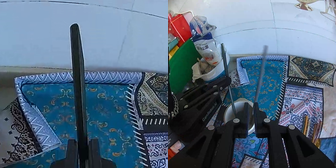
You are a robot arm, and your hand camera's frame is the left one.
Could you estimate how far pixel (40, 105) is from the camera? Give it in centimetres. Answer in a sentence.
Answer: Pixel (40, 105) is at a depth of 32.9 centimetres.
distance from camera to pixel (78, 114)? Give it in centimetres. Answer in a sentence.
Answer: In camera coordinates, pixel (78, 114) has a depth of 12.8 centimetres.
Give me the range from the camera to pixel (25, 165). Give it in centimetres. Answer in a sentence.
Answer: Relative to the camera, pixel (25, 165) sits at a depth of 24.3 centimetres.
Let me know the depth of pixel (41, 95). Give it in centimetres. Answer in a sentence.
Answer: The range from the camera to pixel (41, 95) is 34.1 centimetres.
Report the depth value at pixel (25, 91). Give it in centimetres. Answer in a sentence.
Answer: From the lens, pixel (25, 91) is about 32.8 centimetres away.
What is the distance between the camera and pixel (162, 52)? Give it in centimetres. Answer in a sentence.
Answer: Seen from the camera, pixel (162, 52) lies at a depth of 32.3 centimetres.
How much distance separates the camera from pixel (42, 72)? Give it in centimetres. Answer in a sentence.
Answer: The camera is separated from pixel (42, 72) by 33.0 centimetres.
